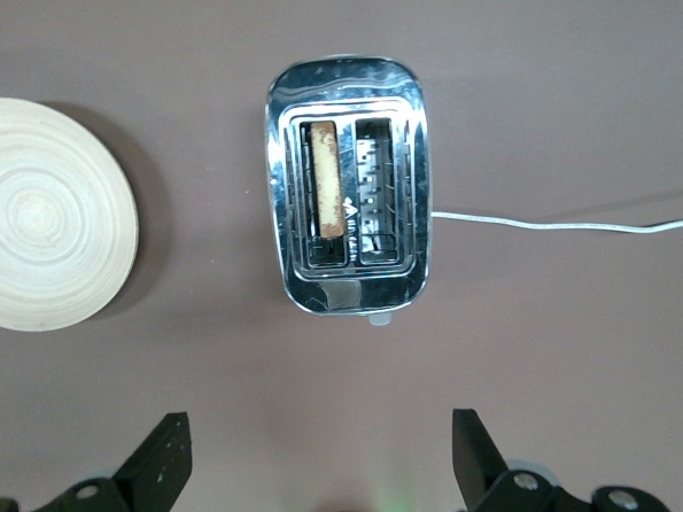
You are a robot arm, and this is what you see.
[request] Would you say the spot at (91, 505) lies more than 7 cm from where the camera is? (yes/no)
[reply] Yes.
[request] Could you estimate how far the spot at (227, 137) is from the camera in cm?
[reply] About 59.3 cm.
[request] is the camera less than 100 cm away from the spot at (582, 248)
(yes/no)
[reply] Yes.
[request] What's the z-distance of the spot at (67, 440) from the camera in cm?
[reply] About 69.6 cm.
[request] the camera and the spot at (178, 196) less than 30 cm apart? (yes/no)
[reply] No.
